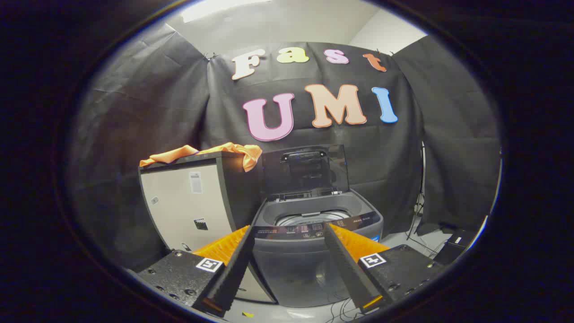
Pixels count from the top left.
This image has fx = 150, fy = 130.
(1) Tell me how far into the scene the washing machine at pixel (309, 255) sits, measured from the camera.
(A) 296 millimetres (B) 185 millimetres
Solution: A
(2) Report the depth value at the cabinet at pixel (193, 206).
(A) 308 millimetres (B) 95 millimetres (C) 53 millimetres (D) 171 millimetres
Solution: A
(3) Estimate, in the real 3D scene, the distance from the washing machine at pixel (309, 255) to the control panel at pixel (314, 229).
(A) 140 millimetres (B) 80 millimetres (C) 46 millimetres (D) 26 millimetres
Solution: B
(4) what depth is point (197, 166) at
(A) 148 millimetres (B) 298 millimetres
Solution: B
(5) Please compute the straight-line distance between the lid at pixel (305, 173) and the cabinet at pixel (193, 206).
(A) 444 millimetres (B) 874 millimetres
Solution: A
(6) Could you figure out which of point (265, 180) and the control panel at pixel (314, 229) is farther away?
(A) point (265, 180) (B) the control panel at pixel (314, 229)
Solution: A
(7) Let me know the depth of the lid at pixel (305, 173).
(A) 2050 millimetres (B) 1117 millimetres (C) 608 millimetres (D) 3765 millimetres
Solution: C
